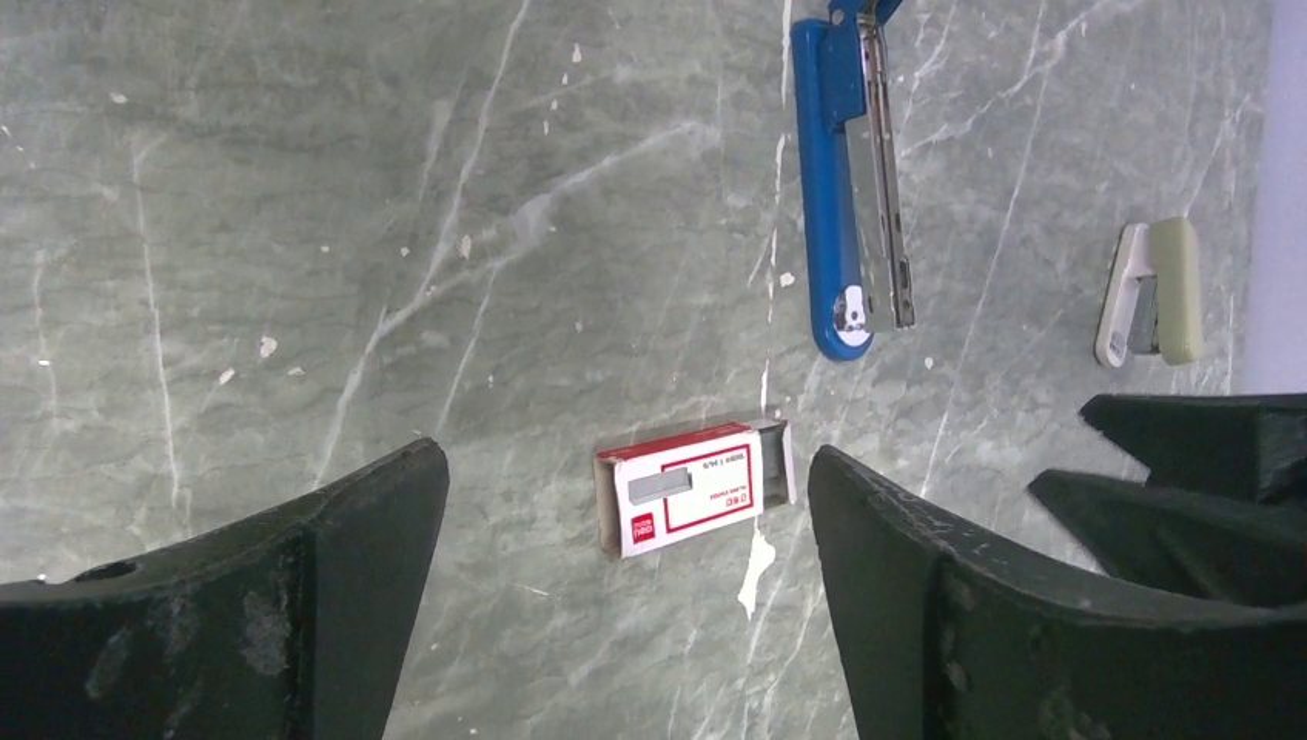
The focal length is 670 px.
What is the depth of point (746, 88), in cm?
28.3
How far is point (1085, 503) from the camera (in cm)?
21.8
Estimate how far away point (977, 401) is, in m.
0.386
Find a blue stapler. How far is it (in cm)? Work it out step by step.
Pixel: (859, 276)
Edges: (802, 182), (896, 177)
Size in pixels = √((896 − 802)² + (182 − 177)²) = 94 px
True size ≈ 4.0 cm
Depth = focal length × true size / size in pixels = 670 × 4.0 / 94 = 28.5 cm
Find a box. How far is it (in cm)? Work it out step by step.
Pixel: (692, 481)
Edges: (681, 433), (706, 530)
Size in pixels = √((706 − 681)² + (530 − 433)²) = 100 px
True size ≈ 3.9 cm
Depth = focal length × true size / size in pixels = 670 × 3.9 / 100 = 26.1 cm
